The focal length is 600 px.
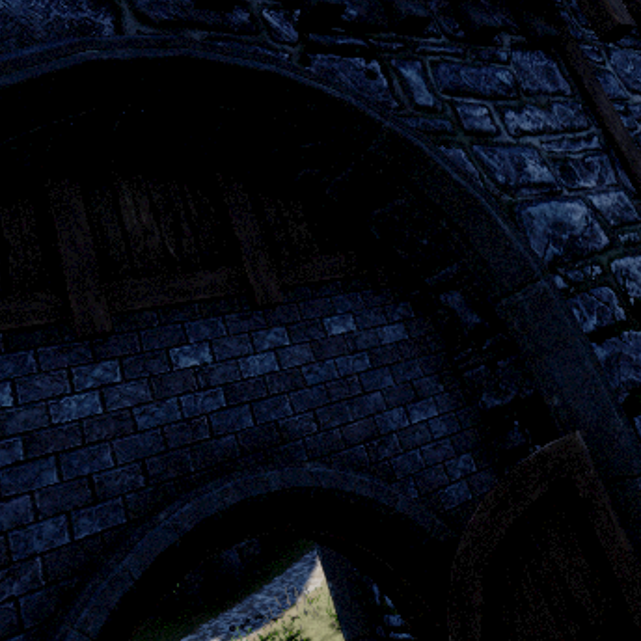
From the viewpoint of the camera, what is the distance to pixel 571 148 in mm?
6085

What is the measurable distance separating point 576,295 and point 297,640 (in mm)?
11419

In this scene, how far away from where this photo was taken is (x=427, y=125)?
503 cm

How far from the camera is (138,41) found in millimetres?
3441

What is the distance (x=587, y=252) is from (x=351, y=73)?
265 centimetres

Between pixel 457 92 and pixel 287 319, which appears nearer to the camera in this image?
pixel 287 319

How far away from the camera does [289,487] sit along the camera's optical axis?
4058mm

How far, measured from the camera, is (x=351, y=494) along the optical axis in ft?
14.1

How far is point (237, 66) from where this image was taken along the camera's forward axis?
12.5 feet

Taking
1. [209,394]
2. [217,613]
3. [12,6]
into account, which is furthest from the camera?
[217,613]

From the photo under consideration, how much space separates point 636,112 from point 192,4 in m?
5.42

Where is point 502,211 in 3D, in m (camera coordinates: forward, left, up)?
(4.71, -1.38, 0.87)

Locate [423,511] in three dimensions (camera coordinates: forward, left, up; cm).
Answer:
(456, -71, -133)

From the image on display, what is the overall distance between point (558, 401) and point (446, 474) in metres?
1.08

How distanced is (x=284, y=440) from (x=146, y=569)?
1.35 meters

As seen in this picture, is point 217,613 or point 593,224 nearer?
point 593,224

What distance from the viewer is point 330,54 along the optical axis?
4.71 metres

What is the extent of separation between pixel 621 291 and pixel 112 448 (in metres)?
4.49

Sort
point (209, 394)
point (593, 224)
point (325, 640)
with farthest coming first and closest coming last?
point (325, 640), point (593, 224), point (209, 394)

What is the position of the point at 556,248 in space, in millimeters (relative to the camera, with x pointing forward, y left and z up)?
(5323, -1995, 654)

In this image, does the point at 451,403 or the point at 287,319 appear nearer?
the point at 287,319

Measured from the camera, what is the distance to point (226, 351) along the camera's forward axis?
4.43 m

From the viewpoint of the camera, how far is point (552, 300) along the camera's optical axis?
15.2ft
